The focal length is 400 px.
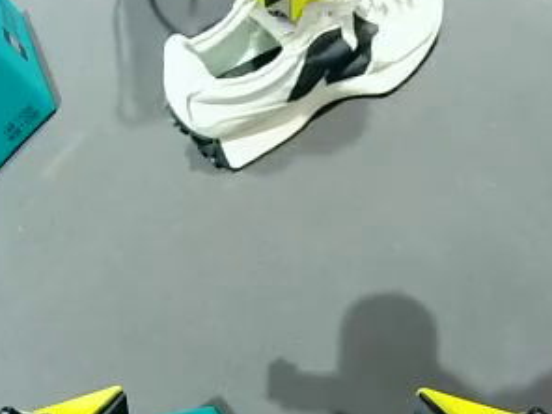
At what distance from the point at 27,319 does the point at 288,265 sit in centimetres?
28.0

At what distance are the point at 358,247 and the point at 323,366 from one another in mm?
97

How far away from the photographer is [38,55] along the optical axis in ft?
1.666

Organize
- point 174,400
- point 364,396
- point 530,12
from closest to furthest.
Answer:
point 364,396 < point 174,400 < point 530,12

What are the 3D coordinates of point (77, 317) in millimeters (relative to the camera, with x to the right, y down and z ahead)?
(-189, 100, 329)

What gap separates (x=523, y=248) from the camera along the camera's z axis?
27.7cm

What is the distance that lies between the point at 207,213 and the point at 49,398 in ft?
0.791

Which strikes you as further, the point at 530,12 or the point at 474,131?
the point at 530,12

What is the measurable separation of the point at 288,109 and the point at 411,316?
0.632 ft

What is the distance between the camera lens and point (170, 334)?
30.7cm

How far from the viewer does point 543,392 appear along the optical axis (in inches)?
9.11

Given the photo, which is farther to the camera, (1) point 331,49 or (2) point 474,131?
(2) point 474,131

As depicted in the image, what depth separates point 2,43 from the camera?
1.197ft

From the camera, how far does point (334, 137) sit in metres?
0.346

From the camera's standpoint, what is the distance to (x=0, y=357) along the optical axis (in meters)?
0.331

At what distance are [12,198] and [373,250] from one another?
41.4 cm

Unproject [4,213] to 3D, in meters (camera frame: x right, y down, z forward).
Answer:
(-0.330, -0.002, 0.399)

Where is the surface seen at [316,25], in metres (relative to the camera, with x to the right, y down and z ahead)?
(0.029, -0.139, 0.277)

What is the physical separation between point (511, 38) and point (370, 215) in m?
0.277

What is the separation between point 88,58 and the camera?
46.5 cm

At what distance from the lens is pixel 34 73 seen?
0.428 m

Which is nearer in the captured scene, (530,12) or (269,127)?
(269,127)

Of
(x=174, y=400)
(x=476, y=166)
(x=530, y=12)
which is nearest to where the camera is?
(x=174, y=400)
